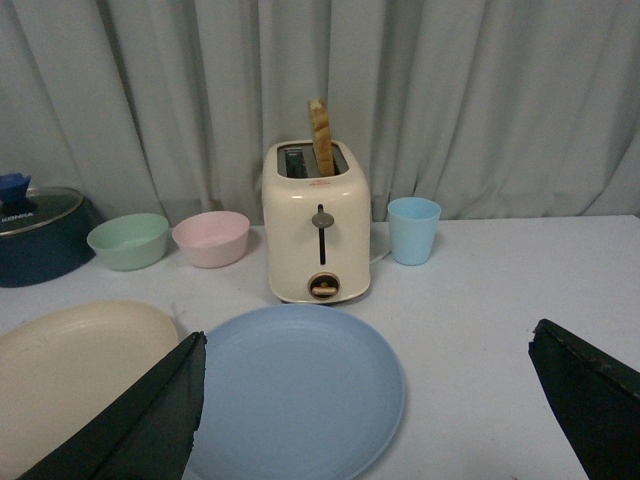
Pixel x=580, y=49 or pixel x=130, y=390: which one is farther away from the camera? pixel x=580, y=49
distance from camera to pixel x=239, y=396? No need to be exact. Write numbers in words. forty centimetres
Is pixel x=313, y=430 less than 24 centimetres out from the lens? no
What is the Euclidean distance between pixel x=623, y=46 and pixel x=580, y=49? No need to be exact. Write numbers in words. six centimetres
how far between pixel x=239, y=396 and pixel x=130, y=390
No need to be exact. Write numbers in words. thirty-five centimetres
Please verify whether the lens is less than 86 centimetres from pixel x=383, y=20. yes
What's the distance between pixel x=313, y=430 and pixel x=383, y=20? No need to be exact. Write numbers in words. forty-nine centimetres
